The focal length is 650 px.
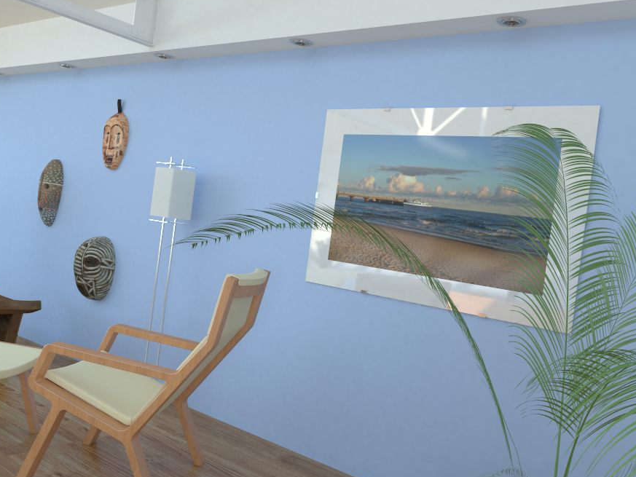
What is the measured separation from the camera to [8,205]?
5.65 metres

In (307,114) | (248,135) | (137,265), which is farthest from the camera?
(137,265)

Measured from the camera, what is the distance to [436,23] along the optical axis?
2.92m

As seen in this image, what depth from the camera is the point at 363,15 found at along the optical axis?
3131 mm

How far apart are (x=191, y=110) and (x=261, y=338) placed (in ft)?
5.18

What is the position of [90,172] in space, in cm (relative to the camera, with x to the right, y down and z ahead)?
(-171, -49, 488)

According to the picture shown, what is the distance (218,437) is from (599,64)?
2.65 meters

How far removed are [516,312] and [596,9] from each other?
1.27 metres

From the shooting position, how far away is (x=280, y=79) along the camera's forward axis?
12.2 ft

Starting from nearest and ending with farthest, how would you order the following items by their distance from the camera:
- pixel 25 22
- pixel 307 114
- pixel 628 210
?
pixel 628 210, pixel 307 114, pixel 25 22

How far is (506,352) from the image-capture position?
110 inches

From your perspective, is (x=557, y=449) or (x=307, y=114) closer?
(x=557, y=449)

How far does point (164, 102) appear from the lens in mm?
4386

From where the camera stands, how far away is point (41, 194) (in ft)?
16.8

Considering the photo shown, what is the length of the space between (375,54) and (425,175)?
73 cm

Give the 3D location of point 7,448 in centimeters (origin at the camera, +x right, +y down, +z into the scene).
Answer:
(-145, 98, 307)

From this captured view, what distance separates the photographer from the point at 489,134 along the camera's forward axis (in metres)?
2.89

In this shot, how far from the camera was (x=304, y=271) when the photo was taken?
3.52 meters

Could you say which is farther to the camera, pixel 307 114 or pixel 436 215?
pixel 307 114

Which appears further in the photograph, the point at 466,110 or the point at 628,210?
the point at 466,110

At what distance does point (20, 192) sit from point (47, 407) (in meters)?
2.48

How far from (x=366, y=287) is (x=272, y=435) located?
103 cm

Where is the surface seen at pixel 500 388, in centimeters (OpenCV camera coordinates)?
(79, 65, 279)
